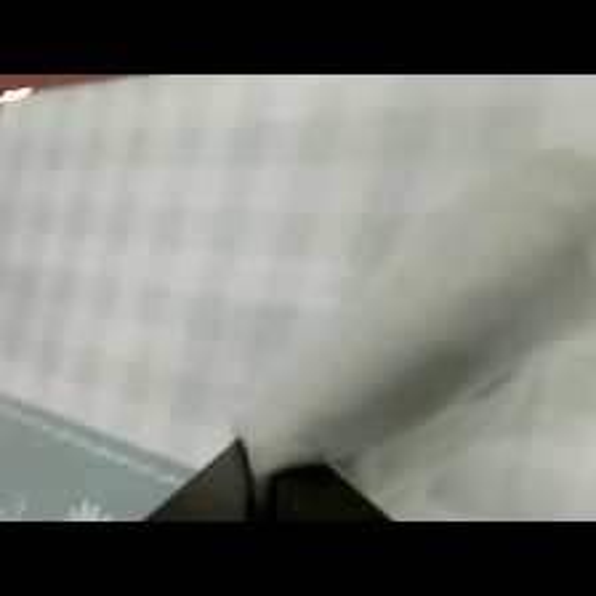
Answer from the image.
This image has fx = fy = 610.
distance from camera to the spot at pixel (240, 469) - 161 mm
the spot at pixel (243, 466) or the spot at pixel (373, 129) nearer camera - the spot at pixel (243, 466)
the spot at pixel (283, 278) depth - 513 mm
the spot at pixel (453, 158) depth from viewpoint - 438 mm
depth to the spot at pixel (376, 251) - 465 mm
